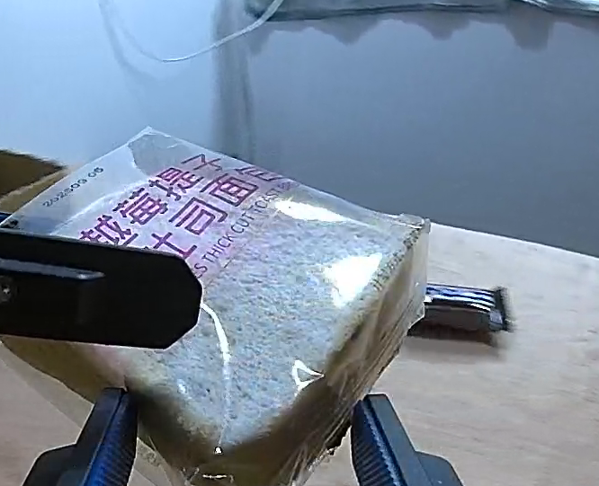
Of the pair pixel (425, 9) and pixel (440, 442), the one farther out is pixel (425, 9).
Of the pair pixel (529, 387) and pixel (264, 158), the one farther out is pixel (264, 158).
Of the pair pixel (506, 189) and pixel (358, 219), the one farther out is pixel (506, 189).
